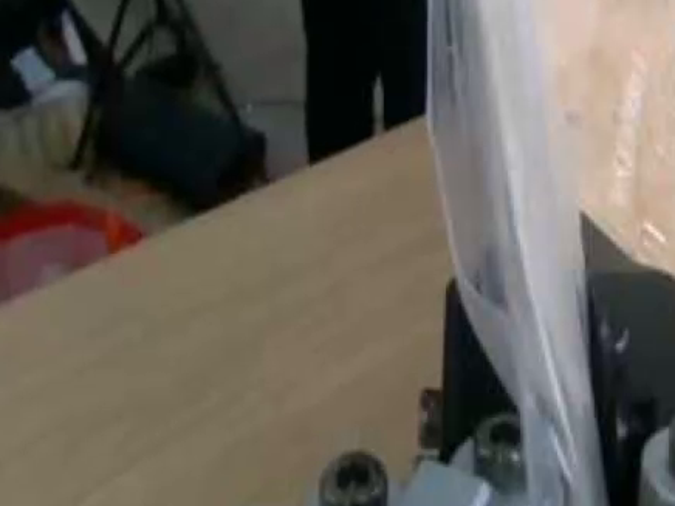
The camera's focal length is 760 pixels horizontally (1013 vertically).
Between the point at (x=253, y=420) and the point at (x=45, y=132), the more distant from the lens is the point at (x=45, y=132).
The nearer to the camera, of the point at (x=290, y=209) and the point at (x=202, y=497), is the point at (x=202, y=497).
In this photo, of the point at (x=370, y=418) and the point at (x=154, y=268), the more distant one is the point at (x=154, y=268).
